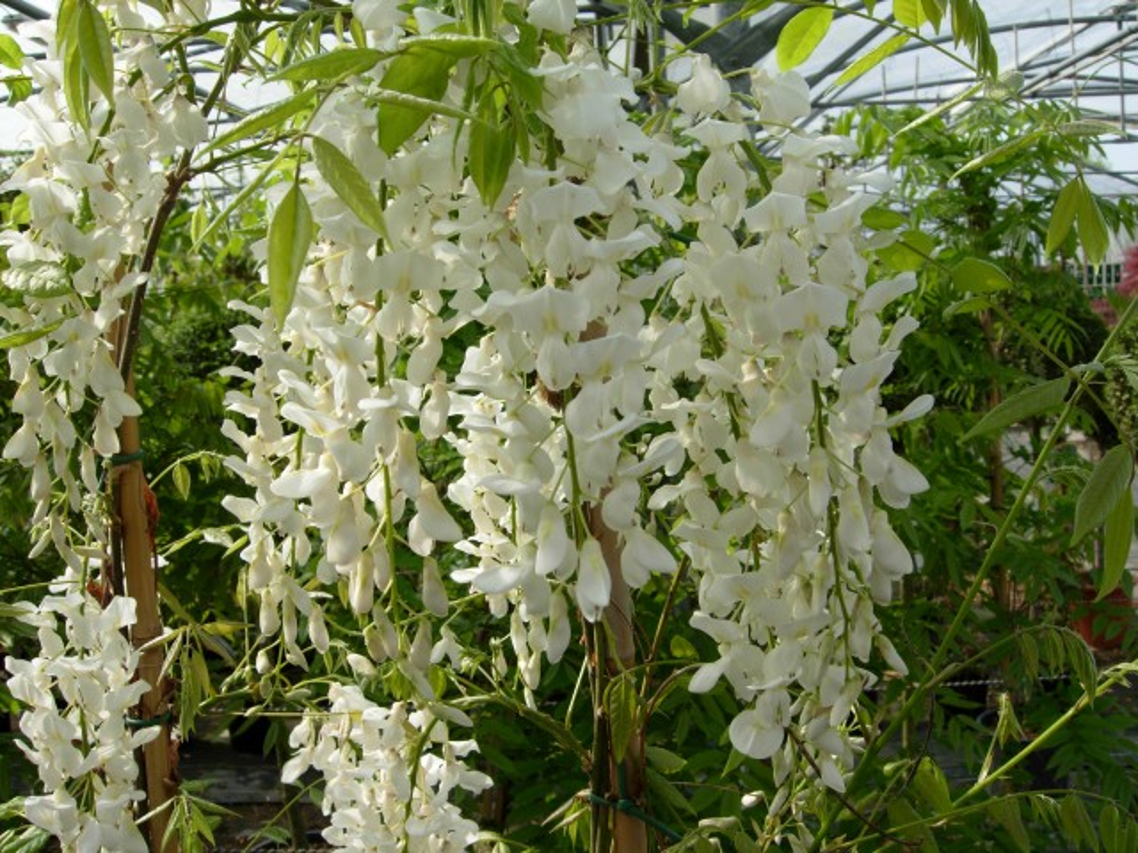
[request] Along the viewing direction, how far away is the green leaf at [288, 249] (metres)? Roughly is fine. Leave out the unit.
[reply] 0.62
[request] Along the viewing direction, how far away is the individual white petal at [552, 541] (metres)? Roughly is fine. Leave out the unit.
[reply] 0.66
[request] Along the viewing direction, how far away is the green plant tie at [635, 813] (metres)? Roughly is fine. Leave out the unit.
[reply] 0.82
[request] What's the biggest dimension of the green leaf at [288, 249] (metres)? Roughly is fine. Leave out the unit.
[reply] 0.04
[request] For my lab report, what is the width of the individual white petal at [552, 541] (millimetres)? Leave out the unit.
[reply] 11
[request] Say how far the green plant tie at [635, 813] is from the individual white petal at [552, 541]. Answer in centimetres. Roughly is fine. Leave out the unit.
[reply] 20
